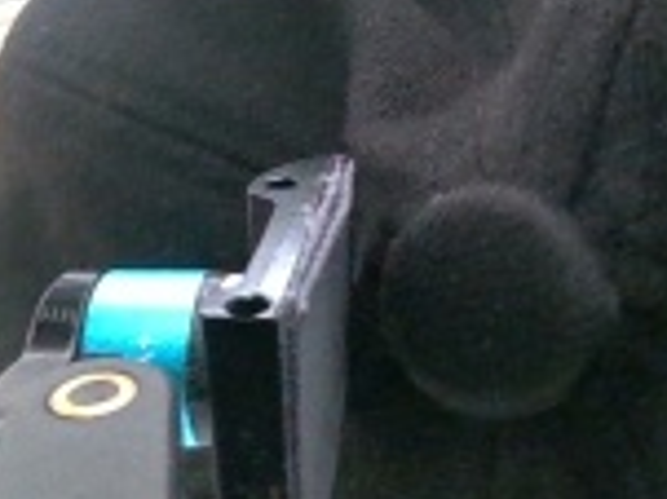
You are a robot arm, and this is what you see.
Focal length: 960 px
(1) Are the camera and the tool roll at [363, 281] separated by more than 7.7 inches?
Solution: no tool roll in this image
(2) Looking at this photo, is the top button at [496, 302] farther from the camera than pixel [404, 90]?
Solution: no
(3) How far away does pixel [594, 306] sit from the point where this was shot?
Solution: 3.8 inches
